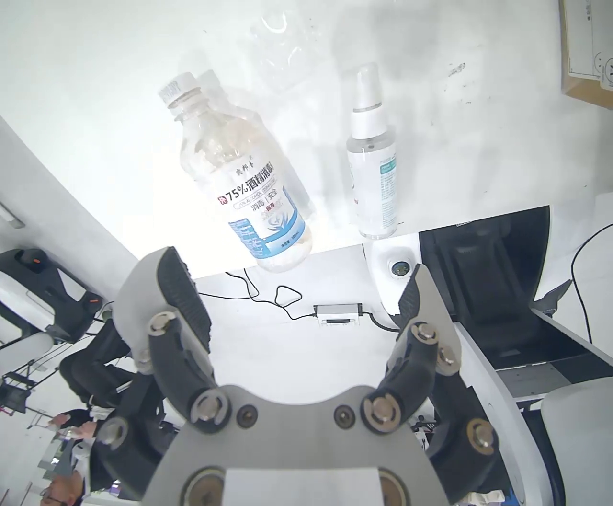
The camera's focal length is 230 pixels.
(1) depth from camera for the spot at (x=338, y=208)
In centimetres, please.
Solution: The depth is 25.2 centimetres.
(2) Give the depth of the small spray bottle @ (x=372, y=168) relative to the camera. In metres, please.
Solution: It's about 0.183 metres away.
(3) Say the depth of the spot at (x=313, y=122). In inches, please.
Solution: I'd estimate 7.8 inches.
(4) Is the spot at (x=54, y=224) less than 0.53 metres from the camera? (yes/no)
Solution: No
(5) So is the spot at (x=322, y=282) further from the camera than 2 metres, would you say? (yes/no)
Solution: No
